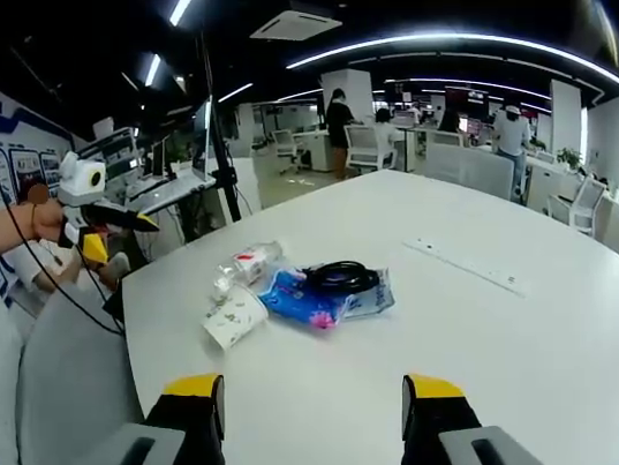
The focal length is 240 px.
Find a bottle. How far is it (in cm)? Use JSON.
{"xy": [244, 267], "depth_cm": 41.7}
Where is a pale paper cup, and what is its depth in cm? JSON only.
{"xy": [240, 310], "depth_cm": 31.5}
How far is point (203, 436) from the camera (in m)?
0.07
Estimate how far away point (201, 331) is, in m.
0.36
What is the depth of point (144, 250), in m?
1.67
